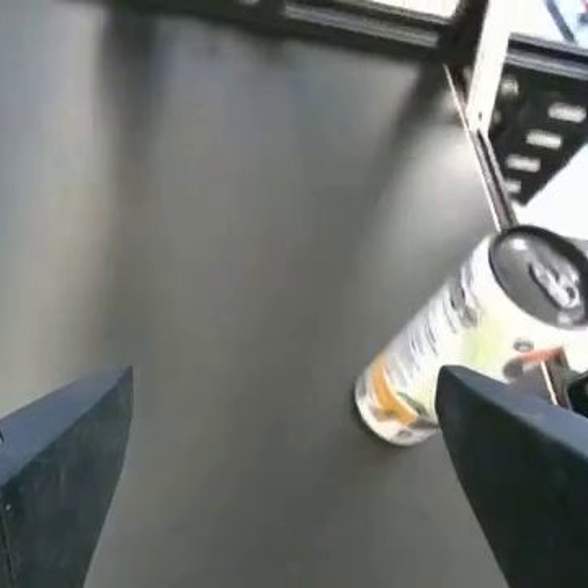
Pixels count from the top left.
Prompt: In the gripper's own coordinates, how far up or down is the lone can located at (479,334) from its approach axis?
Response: It's 3.9 cm down.

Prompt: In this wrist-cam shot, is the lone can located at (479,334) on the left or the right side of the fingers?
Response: Right, that's it.

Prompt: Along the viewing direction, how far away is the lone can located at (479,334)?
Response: Its depth is about 23.4 cm.

